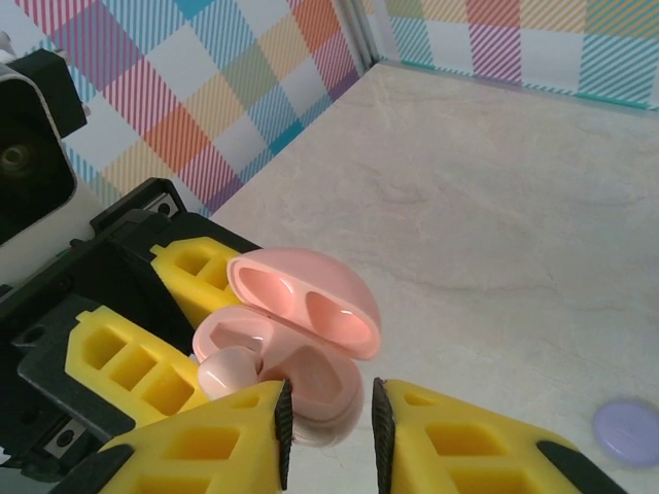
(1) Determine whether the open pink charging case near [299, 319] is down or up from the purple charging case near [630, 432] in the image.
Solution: Up.
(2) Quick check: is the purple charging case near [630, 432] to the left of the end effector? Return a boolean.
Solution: False
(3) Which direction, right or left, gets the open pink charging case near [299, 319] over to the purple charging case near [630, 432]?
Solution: Right.
